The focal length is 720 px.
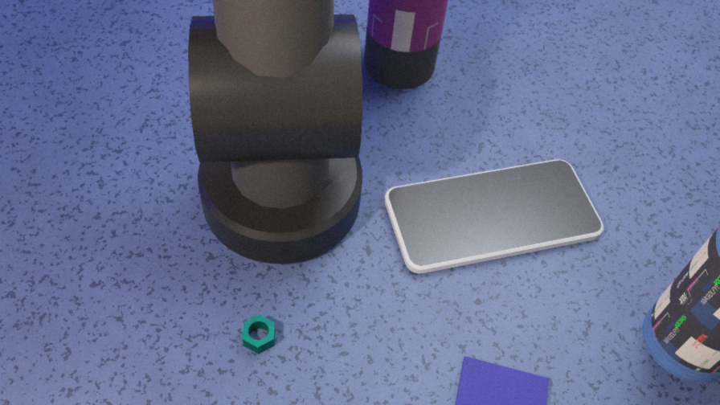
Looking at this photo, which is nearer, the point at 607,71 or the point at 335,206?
the point at 335,206

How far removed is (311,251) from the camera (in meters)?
0.473

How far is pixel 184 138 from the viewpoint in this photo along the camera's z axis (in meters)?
0.541

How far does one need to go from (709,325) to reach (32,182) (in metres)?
0.448

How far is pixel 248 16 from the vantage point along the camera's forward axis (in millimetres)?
361

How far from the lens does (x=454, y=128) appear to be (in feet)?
1.850

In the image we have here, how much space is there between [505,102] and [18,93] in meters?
0.383

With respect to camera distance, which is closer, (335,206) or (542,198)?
(335,206)

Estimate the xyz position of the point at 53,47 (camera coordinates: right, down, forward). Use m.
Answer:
(-0.251, -0.127, 0.589)

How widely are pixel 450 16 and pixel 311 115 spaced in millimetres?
300

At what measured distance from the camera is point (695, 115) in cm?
58.9

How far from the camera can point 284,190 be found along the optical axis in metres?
0.450

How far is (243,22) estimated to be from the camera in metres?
0.365

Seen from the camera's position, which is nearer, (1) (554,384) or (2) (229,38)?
(2) (229,38)

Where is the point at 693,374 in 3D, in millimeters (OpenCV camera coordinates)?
(206, 106, 443)

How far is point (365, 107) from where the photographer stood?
57.1 cm

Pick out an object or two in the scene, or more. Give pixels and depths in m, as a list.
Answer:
- nut (256, 325): 0.448 m
- phone (491, 215): 0.506 m

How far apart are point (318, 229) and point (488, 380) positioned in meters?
0.141
